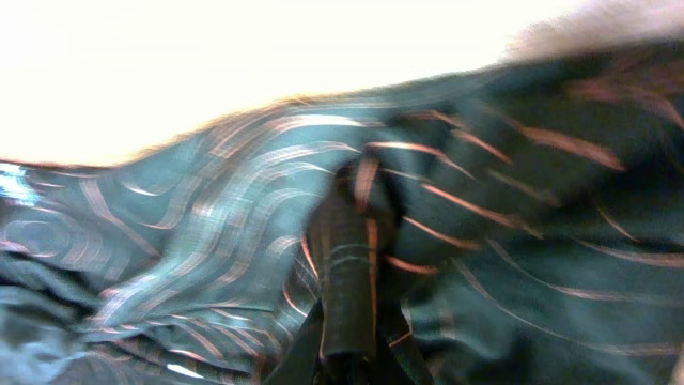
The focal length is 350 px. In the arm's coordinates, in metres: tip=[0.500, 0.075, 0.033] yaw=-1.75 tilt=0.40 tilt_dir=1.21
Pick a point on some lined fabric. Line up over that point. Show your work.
Lined fabric: at (417, 233)
Going straight down, the gripper lands at: (371, 264)
Offset right in the picture ~ 0.015 m
Offset up in the picture ~ 0.014 m
Picture right, in the arm's axes = (cos(yaw), sin(yaw)) = (cos(-1.75), sin(-1.75)) = (-0.178, -0.984)
Picture up, in the arm's axes = (-sin(yaw), cos(yaw)) = (0.984, -0.178)
Move = offset right * picture right + offset up * picture up = 0.015 * (-0.178, -0.984) + 0.014 * (0.984, -0.178) = (0.011, -0.017) m
New position = tip + move = (0.500, 0.075) + (0.011, -0.017) = (0.511, 0.058) m
Length of the move = sqrt(0.011**2 + (-0.017)**2) = 0.02025 m
Lined up before moving (within 0.02 m)? 0.02025 >= 0.02, so no
